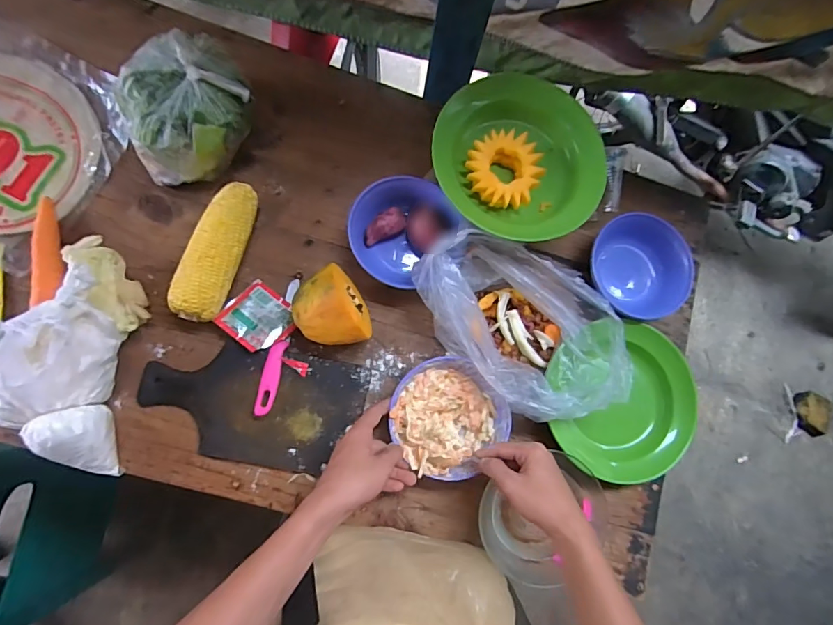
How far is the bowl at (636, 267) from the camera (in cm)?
65.6
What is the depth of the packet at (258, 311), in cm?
56.8
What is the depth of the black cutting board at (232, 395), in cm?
55.6
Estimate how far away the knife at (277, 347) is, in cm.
56.9
